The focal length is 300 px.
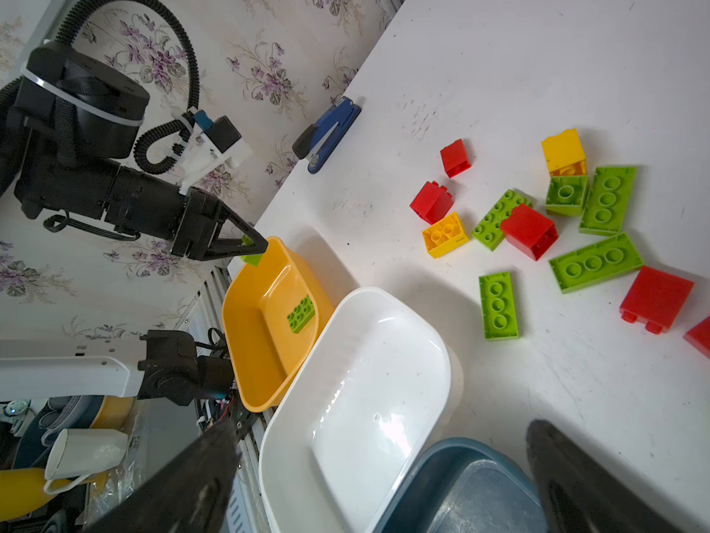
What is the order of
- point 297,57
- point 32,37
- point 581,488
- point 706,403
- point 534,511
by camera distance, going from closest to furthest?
point 581,488 → point 706,403 → point 534,511 → point 32,37 → point 297,57

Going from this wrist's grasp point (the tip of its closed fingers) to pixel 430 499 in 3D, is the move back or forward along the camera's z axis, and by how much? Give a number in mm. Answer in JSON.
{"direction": "forward", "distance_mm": 171}

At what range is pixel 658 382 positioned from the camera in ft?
0.677

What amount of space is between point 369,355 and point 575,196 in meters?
0.279

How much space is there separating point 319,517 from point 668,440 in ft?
1.077

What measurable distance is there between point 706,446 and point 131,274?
89.8 centimetres

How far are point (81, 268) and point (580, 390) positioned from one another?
853 mm

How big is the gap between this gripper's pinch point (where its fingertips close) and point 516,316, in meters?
0.234

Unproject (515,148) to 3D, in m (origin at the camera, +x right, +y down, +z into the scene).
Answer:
(0.198, -0.135, 0.350)

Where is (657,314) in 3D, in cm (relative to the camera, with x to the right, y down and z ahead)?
(23.0, 3.4, 20.8)

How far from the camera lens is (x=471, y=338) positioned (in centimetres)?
30.8

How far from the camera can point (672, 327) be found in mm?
210

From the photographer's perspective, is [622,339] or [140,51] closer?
[622,339]

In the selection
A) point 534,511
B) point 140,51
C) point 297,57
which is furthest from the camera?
point 297,57

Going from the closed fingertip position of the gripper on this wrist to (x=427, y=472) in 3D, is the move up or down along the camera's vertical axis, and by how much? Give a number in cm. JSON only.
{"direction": "down", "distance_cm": 10.9}

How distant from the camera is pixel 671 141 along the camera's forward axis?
9.81 inches

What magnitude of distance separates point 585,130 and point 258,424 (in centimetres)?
56.1

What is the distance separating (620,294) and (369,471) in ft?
0.976

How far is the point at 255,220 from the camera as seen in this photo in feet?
2.548

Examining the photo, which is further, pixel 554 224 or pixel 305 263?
pixel 305 263

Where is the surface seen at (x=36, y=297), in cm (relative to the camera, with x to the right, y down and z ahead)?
(-62.0, 5.7, 64.0)

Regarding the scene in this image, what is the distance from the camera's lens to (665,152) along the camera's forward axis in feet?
0.819

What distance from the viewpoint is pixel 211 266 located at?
2.542 feet

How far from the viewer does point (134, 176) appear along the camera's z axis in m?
0.304

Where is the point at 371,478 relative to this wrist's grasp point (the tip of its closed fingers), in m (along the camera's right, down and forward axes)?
(0.013, 0.166, 0.231)

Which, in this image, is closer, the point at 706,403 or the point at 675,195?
the point at 706,403

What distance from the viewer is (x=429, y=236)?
0.368 metres
